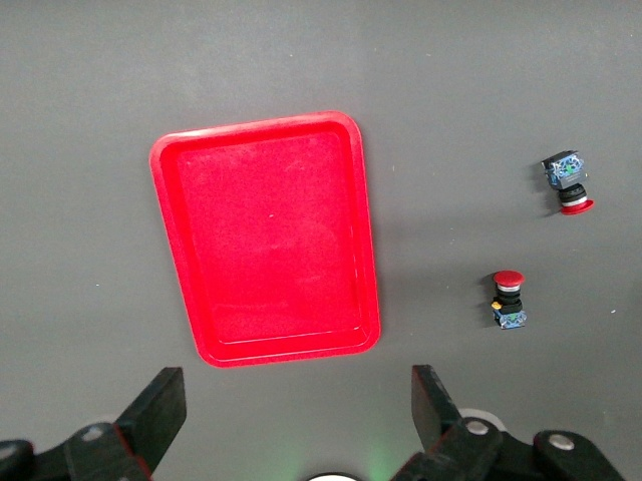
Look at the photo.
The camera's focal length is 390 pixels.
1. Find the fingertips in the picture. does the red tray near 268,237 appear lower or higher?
higher
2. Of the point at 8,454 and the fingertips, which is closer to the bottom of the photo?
the point at 8,454
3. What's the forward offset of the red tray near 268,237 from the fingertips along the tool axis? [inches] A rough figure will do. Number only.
15
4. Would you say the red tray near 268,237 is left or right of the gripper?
left
